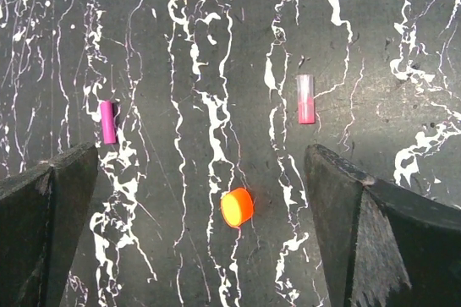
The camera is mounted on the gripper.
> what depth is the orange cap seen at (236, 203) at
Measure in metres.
0.285 metres
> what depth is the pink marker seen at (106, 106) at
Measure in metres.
0.363 metres
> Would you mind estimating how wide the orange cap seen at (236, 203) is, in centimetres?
2.8 centimetres
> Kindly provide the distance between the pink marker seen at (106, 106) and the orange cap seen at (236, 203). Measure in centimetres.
16.6 centimetres
